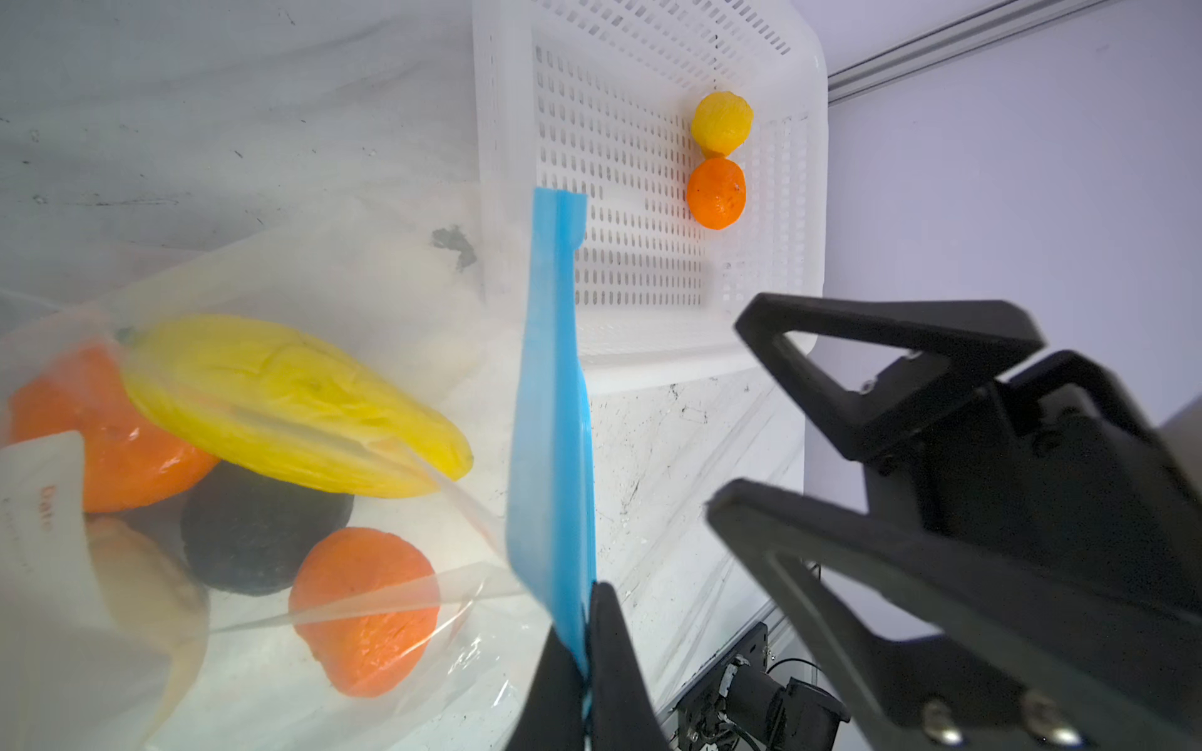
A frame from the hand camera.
Input: 0.025 meters wide hole, the orange ball at pixel column 715, row 194 pass or not
Output: No
Input: Depth comparison between the white basket at pixel column 595, row 74 and the orange ball at pixel column 715, row 194: which is farther?
Output: The orange ball
